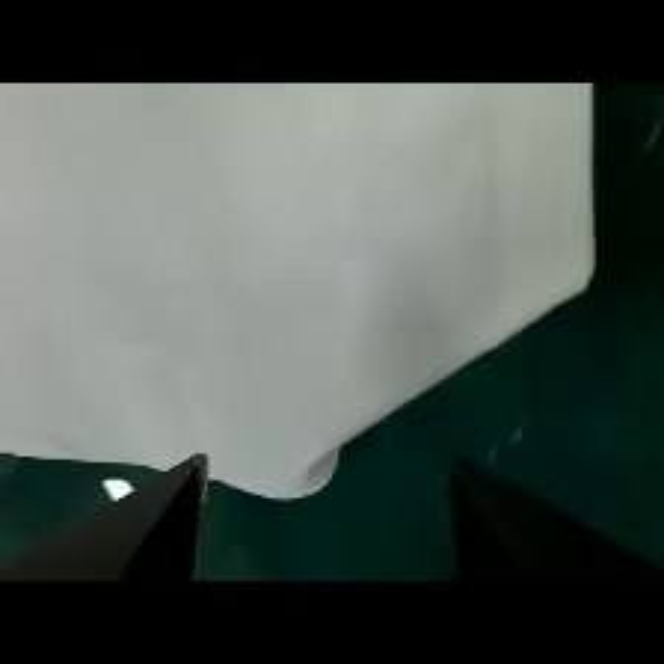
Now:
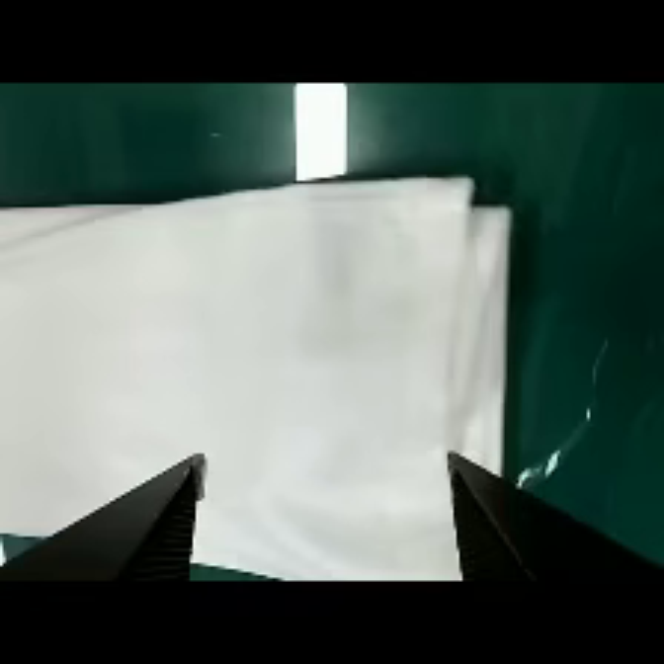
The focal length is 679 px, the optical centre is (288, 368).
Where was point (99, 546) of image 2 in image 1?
on the gripper
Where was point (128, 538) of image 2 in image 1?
on the gripper
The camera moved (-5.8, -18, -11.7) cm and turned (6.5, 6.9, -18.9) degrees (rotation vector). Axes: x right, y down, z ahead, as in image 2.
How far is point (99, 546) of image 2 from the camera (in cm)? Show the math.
In image 1: it moves with the camera, so can't triangulate
Depth ≈ 11.8 cm
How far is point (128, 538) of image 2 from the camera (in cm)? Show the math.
In image 1: it moves with the camera, so can't triangulate
Depth ≈ 12.3 cm
